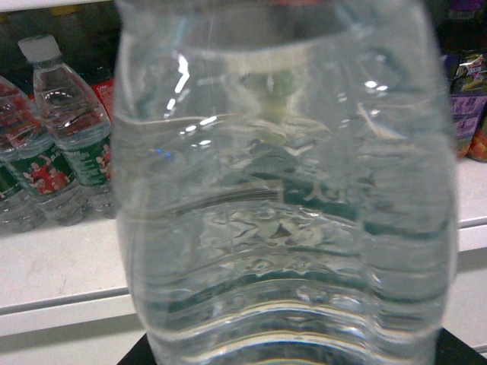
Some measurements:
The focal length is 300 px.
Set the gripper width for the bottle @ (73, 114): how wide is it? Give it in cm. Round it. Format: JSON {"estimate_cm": 6}
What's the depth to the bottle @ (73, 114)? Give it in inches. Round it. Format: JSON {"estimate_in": 13}
